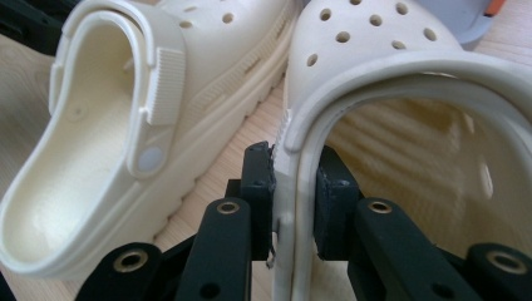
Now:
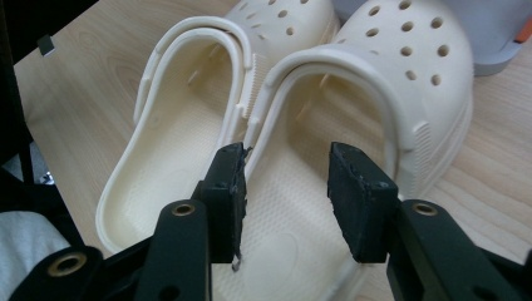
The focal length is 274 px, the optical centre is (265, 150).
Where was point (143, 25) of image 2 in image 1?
hidden
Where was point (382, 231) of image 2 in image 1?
on the gripper
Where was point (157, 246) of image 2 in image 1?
on the gripper
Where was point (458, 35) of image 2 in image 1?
[427, 14]
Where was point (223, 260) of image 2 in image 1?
on the gripper
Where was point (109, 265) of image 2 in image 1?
on the gripper
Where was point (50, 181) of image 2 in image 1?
out of view
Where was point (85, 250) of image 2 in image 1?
on the gripper
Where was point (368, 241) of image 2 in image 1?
on the gripper
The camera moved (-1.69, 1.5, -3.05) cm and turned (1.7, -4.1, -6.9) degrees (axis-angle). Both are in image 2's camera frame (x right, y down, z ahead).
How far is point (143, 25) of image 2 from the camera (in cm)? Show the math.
Same point in image 1: hidden, so can't triangulate
Depth ~ 36.4 cm
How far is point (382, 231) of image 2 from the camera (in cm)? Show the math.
Same point in image 1: it moves with the camera, so can't triangulate
Depth ~ 7.6 cm
